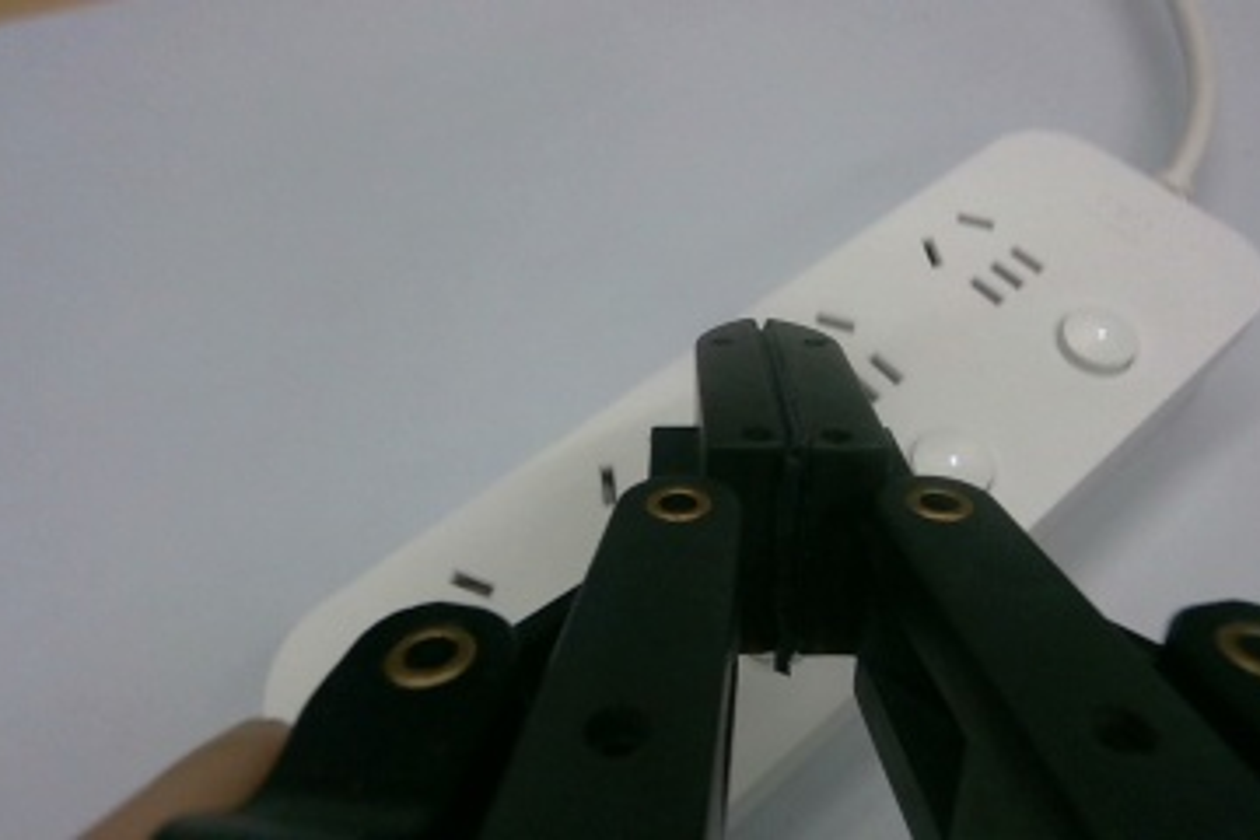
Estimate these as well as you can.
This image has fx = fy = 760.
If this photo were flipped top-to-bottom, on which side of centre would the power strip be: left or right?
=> Right.
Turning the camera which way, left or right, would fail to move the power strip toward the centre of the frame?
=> Left.
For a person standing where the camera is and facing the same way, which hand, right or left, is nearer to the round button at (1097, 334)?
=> Right.
